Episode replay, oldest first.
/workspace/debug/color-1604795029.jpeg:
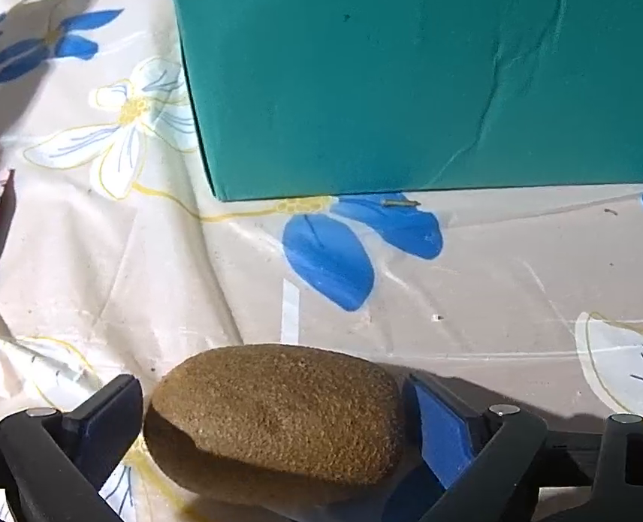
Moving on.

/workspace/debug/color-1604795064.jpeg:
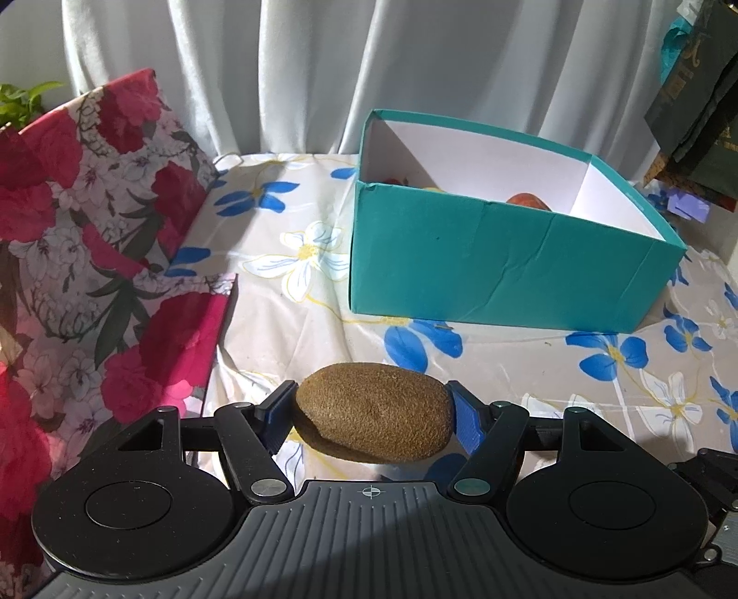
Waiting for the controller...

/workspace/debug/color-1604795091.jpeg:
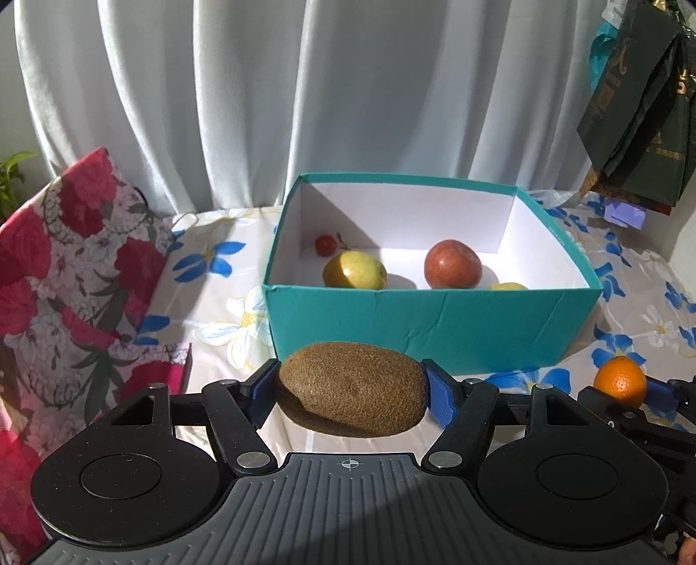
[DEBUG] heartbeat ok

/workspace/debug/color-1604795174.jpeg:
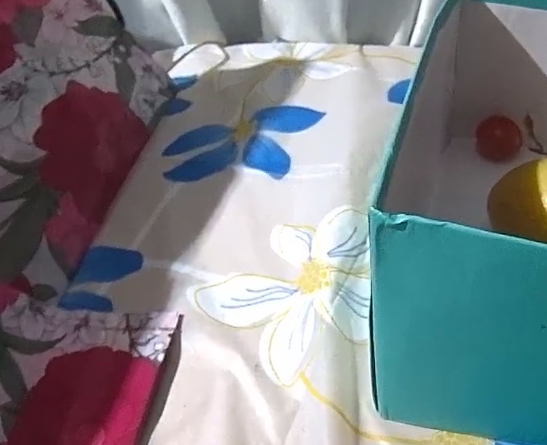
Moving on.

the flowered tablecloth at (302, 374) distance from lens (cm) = 25.3
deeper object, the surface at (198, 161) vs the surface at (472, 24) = surface at (198, 161)
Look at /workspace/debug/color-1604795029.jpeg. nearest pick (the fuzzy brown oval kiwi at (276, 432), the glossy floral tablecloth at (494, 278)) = fuzzy brown oval kiwi
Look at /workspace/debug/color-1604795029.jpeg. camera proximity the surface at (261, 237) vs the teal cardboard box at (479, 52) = teal cardboard box at (479, 52)
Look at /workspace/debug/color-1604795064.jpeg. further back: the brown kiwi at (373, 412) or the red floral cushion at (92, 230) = red floral cushion
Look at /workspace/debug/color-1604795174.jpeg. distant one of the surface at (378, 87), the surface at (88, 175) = surface at (378, 87)
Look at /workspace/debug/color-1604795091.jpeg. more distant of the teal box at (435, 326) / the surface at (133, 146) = surface at (133, 146)
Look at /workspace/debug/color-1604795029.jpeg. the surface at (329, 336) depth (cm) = 18.3
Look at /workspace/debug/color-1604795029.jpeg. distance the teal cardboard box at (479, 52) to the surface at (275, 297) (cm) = 11.0
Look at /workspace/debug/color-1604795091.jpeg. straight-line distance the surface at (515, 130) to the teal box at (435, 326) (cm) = 48.9
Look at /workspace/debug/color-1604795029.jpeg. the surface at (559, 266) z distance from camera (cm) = 20.0
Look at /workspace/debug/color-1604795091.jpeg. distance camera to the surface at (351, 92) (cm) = 43.0
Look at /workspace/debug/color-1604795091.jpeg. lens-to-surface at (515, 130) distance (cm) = 50.5
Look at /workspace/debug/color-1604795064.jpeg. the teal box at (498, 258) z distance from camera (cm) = 22.2
